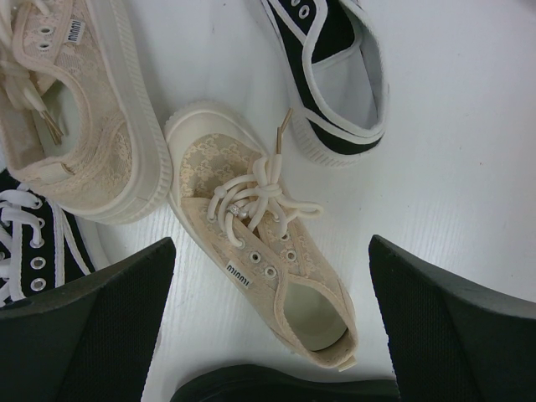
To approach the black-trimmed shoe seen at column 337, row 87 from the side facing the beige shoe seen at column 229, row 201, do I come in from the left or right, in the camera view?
Left.
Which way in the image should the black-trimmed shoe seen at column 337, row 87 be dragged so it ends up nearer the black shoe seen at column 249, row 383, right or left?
Left.
